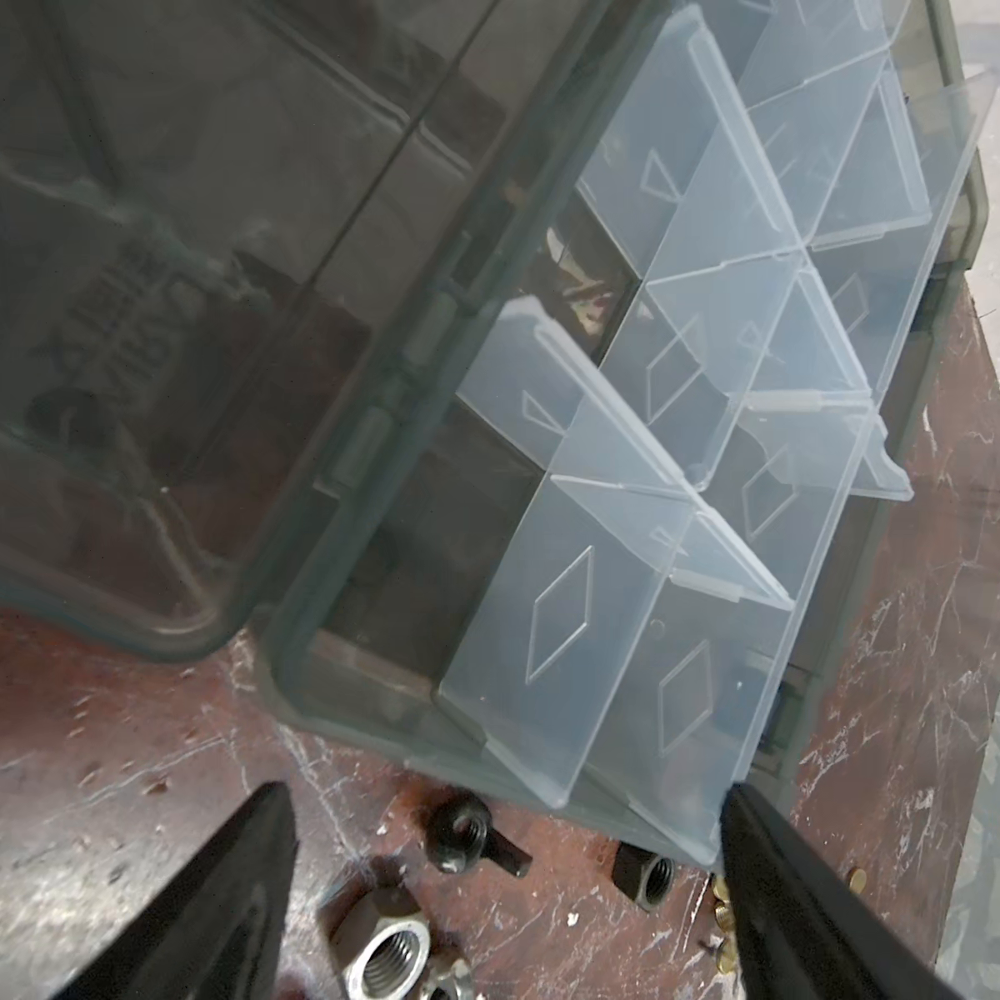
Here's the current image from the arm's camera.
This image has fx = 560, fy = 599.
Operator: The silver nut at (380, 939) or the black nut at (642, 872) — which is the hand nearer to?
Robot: silver nut
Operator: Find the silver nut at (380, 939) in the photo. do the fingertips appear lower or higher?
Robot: higher
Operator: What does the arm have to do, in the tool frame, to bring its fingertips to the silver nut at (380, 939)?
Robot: 0.034 m to the left; 0.077 m down; 0.023 m forward
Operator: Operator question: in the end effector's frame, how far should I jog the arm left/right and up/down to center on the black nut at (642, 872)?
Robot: 0.052 m to the right; 0.132 m down
